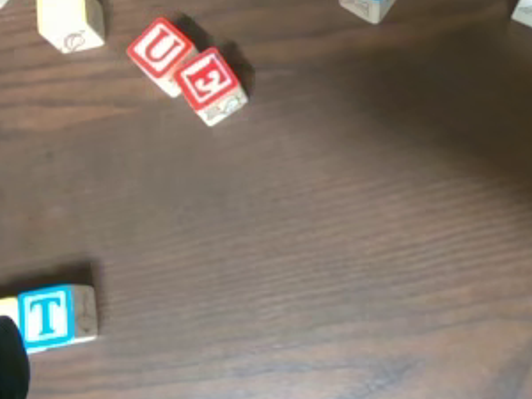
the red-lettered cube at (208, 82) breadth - 3 cm
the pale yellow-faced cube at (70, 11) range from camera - 35 cm
